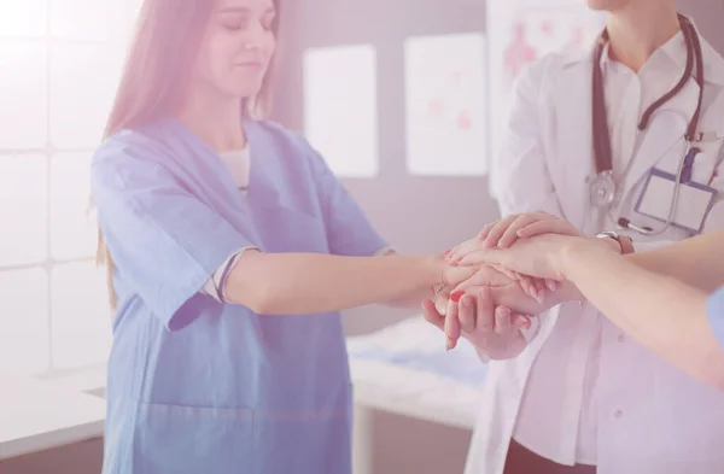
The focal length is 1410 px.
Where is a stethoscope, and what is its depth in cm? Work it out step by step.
Pixel: (602, 135)
Endpoints: (617, 224), (679, 15)
Span in pixels = sqrt((679 - 617)^2 + (224 - 15)^2) = 218 px
Actual span: about 31.0 cm
Distance from the camera = focal length * actual span / span in pixels = 1410 * 31.0 / 218 = 200.5 cm
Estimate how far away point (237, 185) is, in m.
2.168
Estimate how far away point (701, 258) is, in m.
1.799
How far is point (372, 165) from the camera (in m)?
2.514
